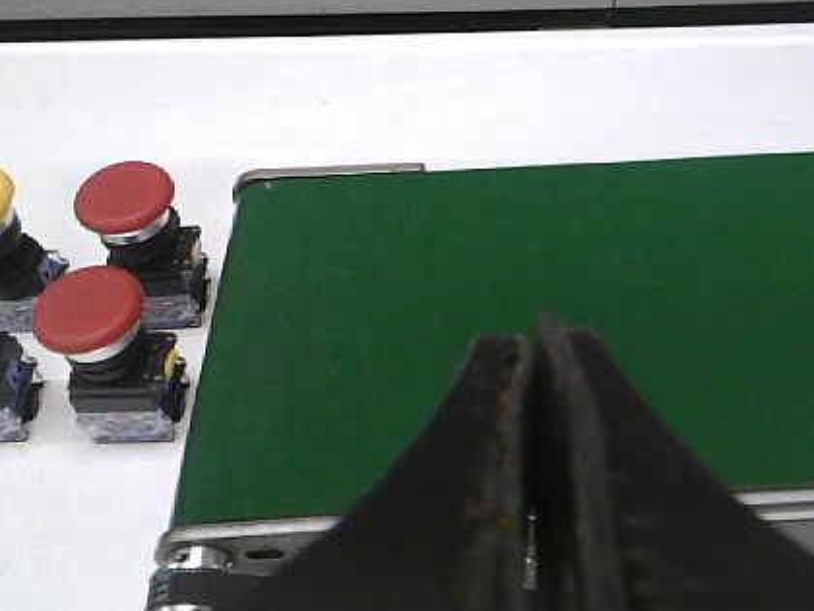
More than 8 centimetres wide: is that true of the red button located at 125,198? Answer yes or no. no
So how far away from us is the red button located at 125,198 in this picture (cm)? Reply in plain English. The red button located at 125,198 sits about 37.8 centimetres away.
